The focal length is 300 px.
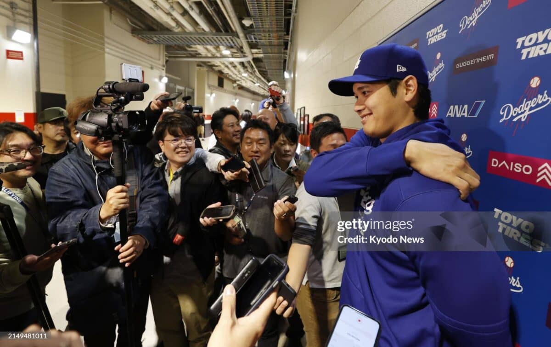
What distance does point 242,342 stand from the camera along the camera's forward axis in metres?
0.67

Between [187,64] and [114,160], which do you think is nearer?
[114,160]

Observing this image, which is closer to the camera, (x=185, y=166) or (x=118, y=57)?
(x=185, y=166)

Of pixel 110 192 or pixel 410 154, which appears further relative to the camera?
pixel 110 192

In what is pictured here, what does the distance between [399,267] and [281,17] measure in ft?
27.0

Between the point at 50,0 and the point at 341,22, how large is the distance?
7.42m

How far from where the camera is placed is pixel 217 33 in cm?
926

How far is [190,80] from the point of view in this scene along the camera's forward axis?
1653 cm

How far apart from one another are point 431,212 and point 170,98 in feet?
5.25

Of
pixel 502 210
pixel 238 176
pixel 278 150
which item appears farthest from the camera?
pixel 278 150

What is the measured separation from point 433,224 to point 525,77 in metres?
0.54

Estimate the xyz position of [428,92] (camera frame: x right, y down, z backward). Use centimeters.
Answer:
(47, -25, -92)

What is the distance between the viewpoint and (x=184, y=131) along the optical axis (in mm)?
1894

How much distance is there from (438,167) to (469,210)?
12cm

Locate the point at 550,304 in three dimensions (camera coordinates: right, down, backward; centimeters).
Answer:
(72, 34, -79)

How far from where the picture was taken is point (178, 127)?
6.20ft

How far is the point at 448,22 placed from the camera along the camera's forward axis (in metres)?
1.27

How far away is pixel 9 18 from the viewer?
532 centimetres

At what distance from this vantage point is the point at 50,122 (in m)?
2.71

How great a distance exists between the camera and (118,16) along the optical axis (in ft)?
28.3

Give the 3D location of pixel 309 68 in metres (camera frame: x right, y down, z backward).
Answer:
(0.65, -1.99, -5.68)

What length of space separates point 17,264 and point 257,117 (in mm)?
3123

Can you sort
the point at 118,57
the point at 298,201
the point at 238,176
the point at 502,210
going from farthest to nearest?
the point at 118,57 → the point at 238,176 → the point at 298,201 → the point at 502,210
